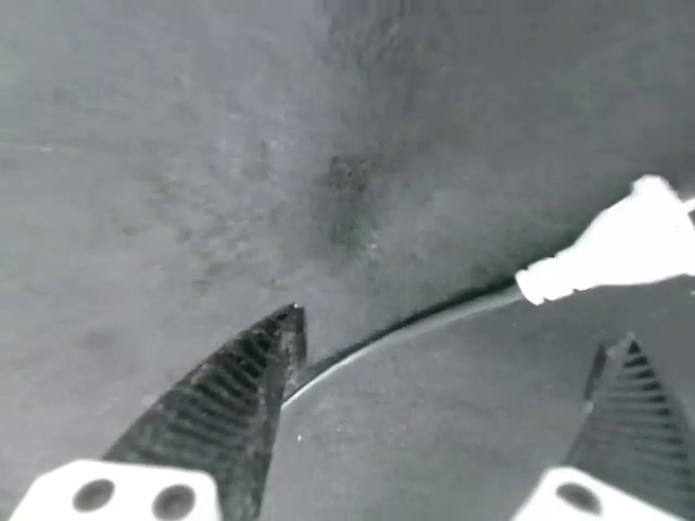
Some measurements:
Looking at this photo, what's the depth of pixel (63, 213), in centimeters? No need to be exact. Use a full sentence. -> In this image, the depth of pixel (63, 213) is roughly 12 centimeters.
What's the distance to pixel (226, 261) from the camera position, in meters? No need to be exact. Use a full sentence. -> From where the picture was taken, pixel (226, 261) is about 0.13 meters away.
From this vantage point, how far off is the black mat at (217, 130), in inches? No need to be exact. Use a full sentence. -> Along the camera's viewing axis, the black mat at (217, 130) is 4 inches out.
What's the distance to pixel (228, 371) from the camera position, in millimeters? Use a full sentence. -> The estimated depth of pixel (228, 371) from the camera is 102 millimeters.
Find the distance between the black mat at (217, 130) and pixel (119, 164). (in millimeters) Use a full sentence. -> The actual distance between the black mat at (217, 130) and pixel (119, 164) is close to 25 millimeters.
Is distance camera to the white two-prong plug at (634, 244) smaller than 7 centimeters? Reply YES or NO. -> NO
